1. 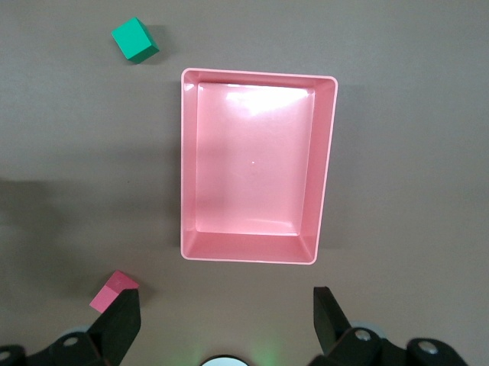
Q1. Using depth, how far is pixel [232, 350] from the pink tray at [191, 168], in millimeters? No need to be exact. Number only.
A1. 450

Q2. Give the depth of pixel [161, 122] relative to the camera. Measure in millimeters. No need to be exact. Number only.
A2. 561

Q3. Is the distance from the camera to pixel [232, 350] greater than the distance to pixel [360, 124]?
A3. Yes.

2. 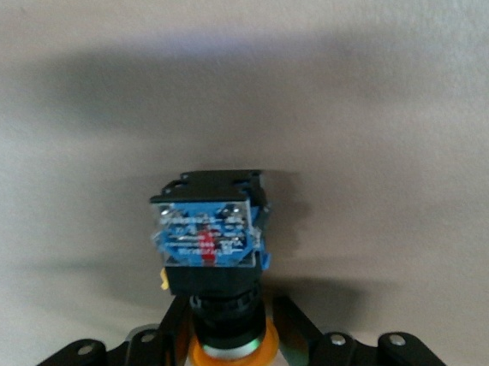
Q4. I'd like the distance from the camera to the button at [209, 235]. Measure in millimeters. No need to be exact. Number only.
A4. 109

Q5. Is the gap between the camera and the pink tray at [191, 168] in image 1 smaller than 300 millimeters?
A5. No.

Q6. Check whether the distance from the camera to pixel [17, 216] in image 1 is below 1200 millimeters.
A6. Yes.

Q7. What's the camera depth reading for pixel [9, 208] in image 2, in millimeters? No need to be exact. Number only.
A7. 170

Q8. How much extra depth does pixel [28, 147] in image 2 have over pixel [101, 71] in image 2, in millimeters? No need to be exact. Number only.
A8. 25

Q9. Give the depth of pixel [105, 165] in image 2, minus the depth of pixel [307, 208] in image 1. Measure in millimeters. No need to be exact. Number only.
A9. -436

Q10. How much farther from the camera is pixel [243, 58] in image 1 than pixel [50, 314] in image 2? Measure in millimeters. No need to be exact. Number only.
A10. 337

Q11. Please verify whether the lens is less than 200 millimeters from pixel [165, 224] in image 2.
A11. Yes.

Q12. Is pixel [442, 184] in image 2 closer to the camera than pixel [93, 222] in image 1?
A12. Yes.

